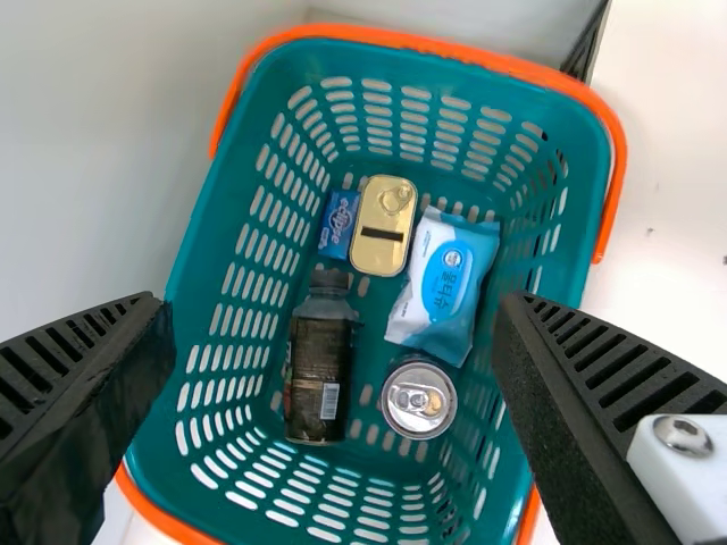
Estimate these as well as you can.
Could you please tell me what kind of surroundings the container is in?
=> It stands among plain, pale white surfaces.
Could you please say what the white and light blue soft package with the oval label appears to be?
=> It appears to be a pack of wet wipes.
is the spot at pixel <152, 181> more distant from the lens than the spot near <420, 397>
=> Yes
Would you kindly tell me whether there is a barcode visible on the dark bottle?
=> Yes, there is.
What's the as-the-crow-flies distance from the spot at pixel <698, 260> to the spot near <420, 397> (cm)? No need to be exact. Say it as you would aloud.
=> Twenty-three centimetres
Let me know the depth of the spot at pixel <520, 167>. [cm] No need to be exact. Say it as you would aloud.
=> Forty centimetres
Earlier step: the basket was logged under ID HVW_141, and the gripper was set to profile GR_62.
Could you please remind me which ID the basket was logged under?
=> The basket was logged under ID HVW_141.
